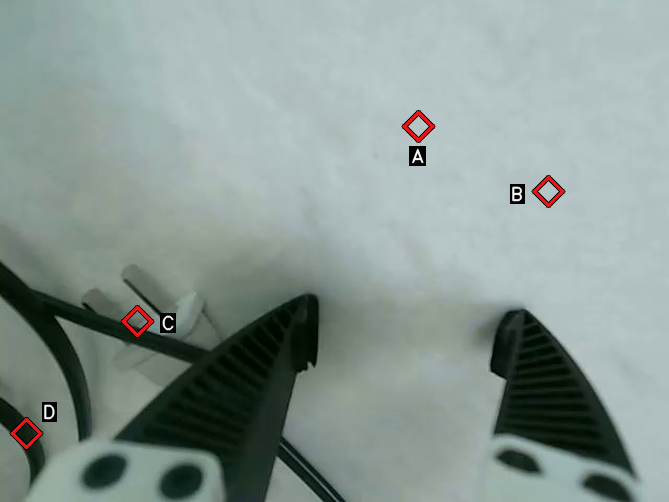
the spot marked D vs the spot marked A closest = spot marked A
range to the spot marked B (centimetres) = 14
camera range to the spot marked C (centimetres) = 16
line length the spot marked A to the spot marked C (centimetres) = 11
